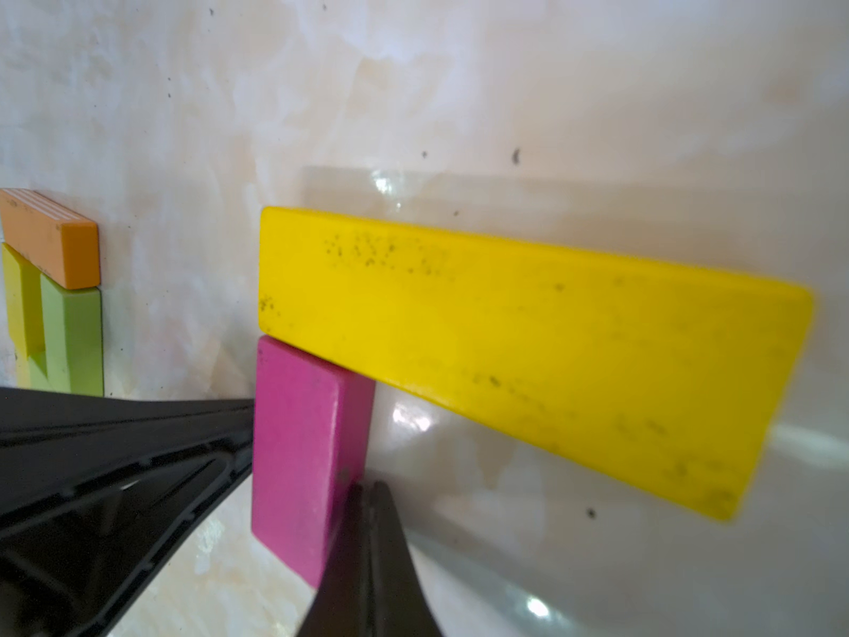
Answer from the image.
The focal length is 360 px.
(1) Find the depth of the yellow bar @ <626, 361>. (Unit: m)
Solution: 0.051m.
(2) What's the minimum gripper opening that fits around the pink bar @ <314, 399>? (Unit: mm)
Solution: 31mm.
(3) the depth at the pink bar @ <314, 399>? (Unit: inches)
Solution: 3.3in.
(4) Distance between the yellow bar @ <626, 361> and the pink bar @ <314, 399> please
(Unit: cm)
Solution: 6.2cm.
